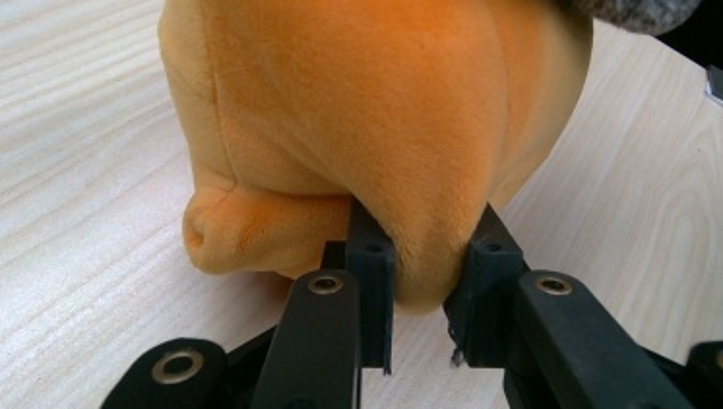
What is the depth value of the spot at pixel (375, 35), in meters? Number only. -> 0.072
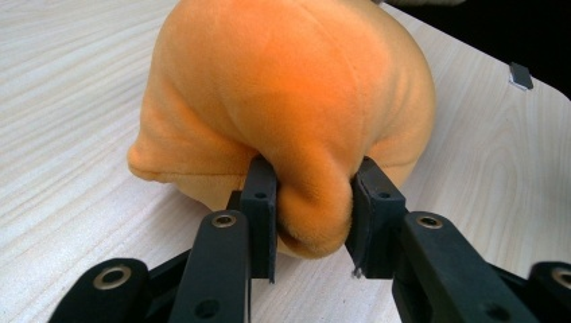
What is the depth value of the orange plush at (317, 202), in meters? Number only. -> 0.083
